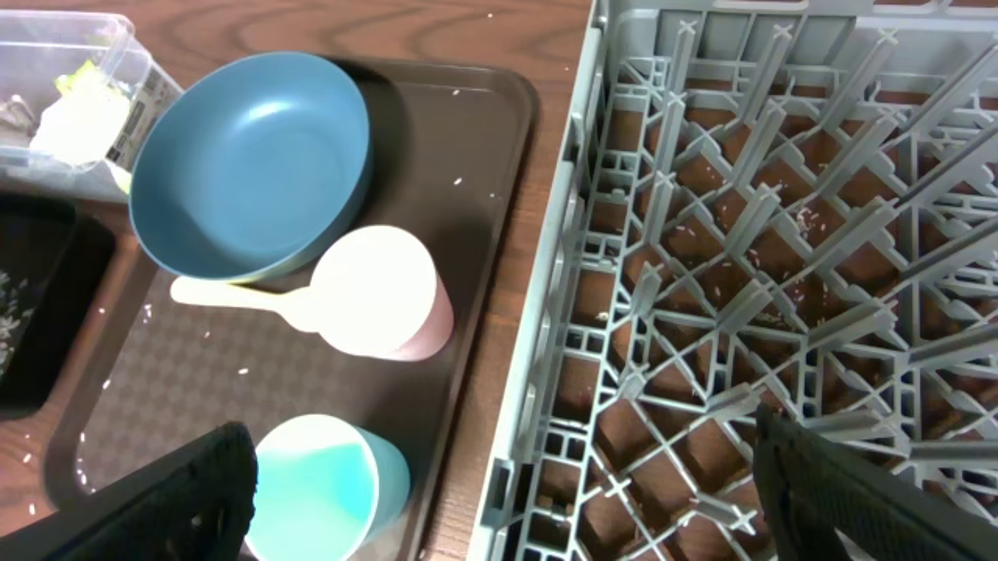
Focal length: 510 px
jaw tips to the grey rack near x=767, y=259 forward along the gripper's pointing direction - 23.7 cm.
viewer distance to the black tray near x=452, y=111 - 42.4 cm.
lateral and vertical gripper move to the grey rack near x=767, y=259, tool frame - Right: 17.9 cm; down: 5.6 cm.
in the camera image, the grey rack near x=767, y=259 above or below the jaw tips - Above.
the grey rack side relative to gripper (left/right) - Right.
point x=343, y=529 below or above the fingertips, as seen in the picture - Below.
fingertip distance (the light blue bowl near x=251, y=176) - 41.8 cm.
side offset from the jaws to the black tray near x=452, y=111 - Left: 3.7 cm.
